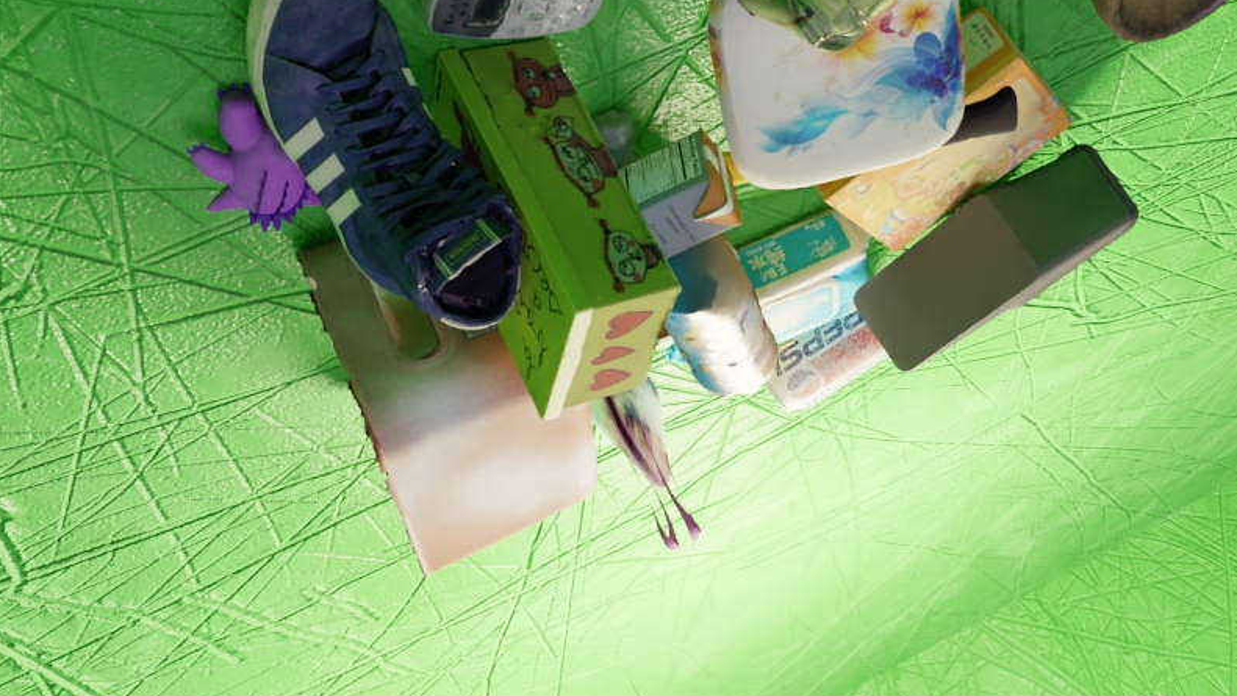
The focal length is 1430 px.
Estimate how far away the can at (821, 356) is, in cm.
144.5
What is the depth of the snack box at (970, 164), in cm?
120.3
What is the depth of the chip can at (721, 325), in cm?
113.2
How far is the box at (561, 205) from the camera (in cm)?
92.2
